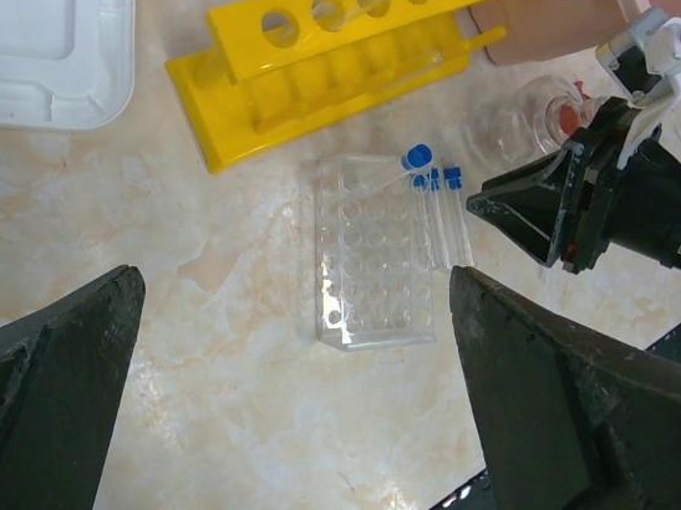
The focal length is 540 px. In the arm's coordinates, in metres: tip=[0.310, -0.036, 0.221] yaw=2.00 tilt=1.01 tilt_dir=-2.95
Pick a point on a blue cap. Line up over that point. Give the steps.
Blue cap: at (418, 156)
Spot straight below the gripper: (178, 271)
Offset right in the image ≈ 0.126 m
Offset up in the image ≈ 0.070 m
Image right, in the arm's axes = (cos(yaw), sin(yaw)) = (cos(2.00), sin(2.00)) = (-0.416, 0.909)
Image up, in the arm's axes = (-sin(yaw), cos(yaw)) = (-0.909, -0.416)
Move = offset right * image right + offset up * image up = 0.126 * (-0.416, 0.909) + 0.070 * (-0.909, -0.416) = (-0.116, 0.085) m
Target = tip + move = (0.310, -0.036) + (-0.116, 0.085) = (0.194, 0.049) m
Distance to move = sqrt((-0.116)^2 + 0.085^2) = 0.144 m
Lined up before the move (within 0.02 m)? 0.144 >= 0.02, so no
